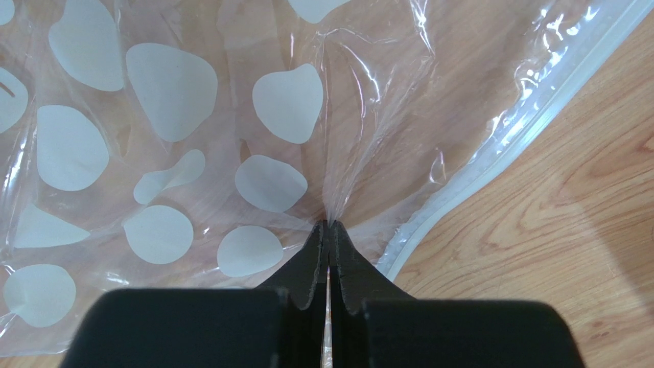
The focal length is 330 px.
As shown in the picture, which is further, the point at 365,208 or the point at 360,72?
the point at 365,208

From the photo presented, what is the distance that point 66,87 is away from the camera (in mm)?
121

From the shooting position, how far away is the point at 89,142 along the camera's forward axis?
131 millimetres

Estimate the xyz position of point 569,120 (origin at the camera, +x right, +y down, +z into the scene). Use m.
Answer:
(0.093, -0.026, 0.128)

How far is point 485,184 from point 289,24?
0.331 feet

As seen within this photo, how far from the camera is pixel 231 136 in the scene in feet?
0.424

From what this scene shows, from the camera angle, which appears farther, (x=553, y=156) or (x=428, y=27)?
(x=553, y=156)

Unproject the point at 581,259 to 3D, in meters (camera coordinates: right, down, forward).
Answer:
(0.123, 0.036, 0.162)

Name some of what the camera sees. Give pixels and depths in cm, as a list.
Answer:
- zipper (491,154): 13.5 cm

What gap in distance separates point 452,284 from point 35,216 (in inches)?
7.83

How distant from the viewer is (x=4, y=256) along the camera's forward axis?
0.506 ft

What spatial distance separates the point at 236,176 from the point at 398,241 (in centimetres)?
7.8

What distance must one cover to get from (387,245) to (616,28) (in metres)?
0.117

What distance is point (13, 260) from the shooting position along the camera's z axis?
0.511ft

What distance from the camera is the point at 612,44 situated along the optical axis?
0.114 meters

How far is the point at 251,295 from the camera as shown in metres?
0.034

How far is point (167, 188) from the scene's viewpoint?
14.0 centimetres

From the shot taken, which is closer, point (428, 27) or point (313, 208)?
point (428, 27)
